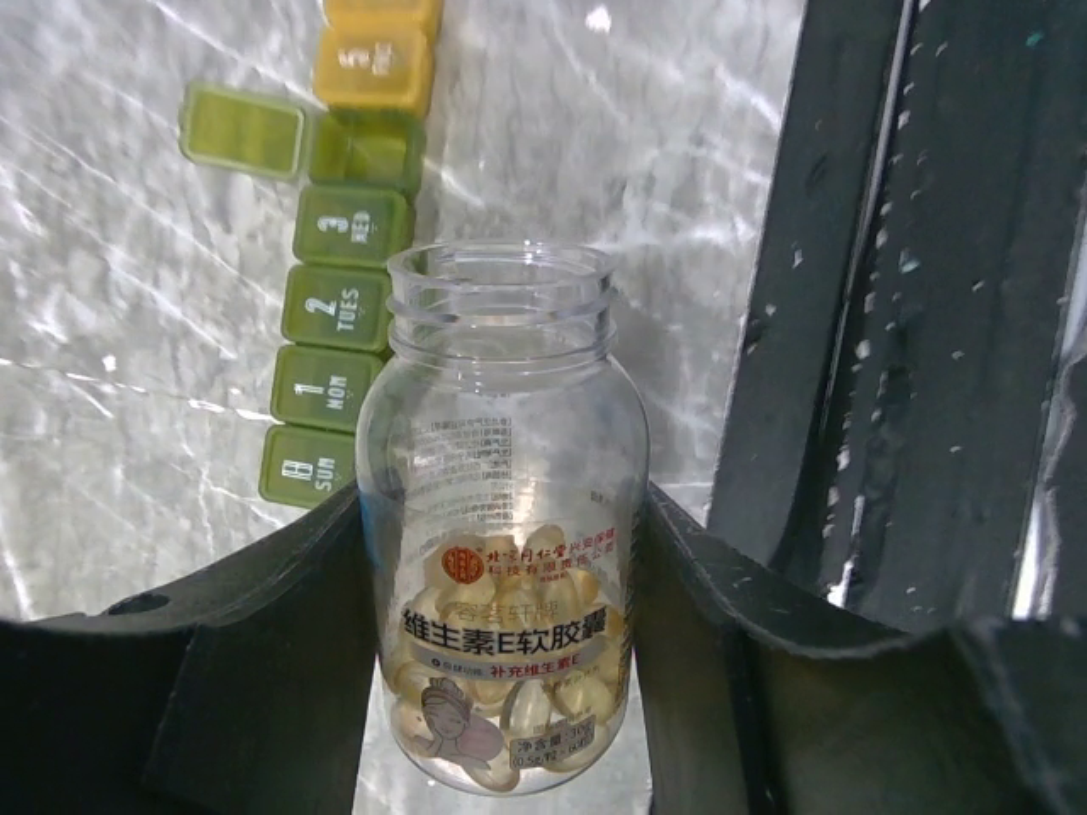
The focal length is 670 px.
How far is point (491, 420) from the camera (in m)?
0.101
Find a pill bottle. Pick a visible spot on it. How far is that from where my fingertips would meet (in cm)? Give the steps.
Where the fingertips would meet: at (514, 491), depth ≈ 14.9 cm
Pill bottle: at (503, 437), depth ≈ 10.0 cm
Ahead = object depth - fingertip depth = 10.0 - 14.9 = -4.9 cm
Right of the fingertips ≈ 0.0 cm
Down from the fingertips ≈ -1.4 cm
Straight-line distance = √(ahead² + right² + down²) = √((-4.9)² + 0.0² + (-1.4)²) = 5.1 cm
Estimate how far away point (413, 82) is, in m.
0.233
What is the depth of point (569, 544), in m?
0.104
